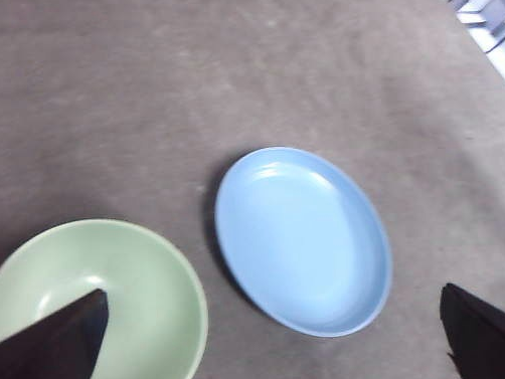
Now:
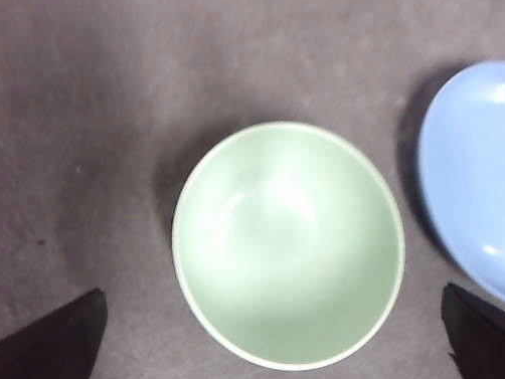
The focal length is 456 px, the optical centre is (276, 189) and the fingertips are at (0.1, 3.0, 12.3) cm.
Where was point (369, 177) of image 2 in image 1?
[173, 257]
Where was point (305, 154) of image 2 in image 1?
[111, 244]
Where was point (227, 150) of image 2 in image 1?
[32, 251]
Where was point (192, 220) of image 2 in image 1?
[1, 321]
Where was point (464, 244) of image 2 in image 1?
[269, 296]
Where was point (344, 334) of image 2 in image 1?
out of view
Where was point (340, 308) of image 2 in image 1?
[160, 372]
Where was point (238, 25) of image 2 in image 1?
[39, 146]
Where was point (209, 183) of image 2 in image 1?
[18, 283]
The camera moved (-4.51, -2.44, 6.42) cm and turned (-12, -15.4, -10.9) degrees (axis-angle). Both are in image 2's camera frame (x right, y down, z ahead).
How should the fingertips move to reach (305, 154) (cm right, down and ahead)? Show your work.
Same point in image 1: (111, 244)
Lens distortion: small
With the camera's turn undone = (111, 244) rotated by (12, 15.4, 10.9) degrees = (242, 129)
Disparity in x = 242 - 305 = -63 px
Pixels from centre = 242 - 276 = -34 px
Depth = (focal length × move right - pixels from centre × move ahead) / disparity = (456 × (-4.51) - (-34) × 6.42) / (-63) = (-2056.56 - (-218.28)) / (-63) = -1838.28 / (-63) = 29.2 cm
Right of the camera = (x - centre x) × depth / focal length = (305 - 276) × 29.2 / 456 = 1.9 cm
Down from the camera = (y - centre y) × depth / focal length = (154 - 189) × 29.2 / 456 = -2.2 cm
From the fingertips = (right, down, depth) - fingertips = (1.9, -2.2, 29.2) - (0.1, 3.0, 12.3) = (1.8, -5.2, 16.9) cm
Is that point where the fingertips would close? no
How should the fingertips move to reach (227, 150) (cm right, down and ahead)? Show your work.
Same point in image 1: (32, 251)
Lens distortion: small
With the camera's turn undone = (32, 251) rotated by (12, 15.4, 10.9) degrees = (174, 122)
Disparity in x = 174 - 227 = -53 px
Pixels from centre = 174 - 276 = -102 px
Depth = (focal length × move right - pixels from centre × move ahead) / disparity = (456 × (-4.51) - (-102) × 6.42) / (-53) = (-2056.56 - (-654.84)) / (-53) = -1401.72 / (-53) = 26.4 cm
Right of the camera = (x - centre x) × depth / focal length = (227 - 276) × 26.4 / 456 = -2.8 cm
Down from the camera = (y - centre y) × depth / focal length = (150 - 189) × 26.4 / 456 = -2.3 cm
From the fingertips = (right, down, depth) - fingertips = (-2.8, -2.3, 26.4) - (0.1, 3.0, 12.3) = (-2.9, -5.3, 14.1) cm
Is that point where the fingertips would close? no
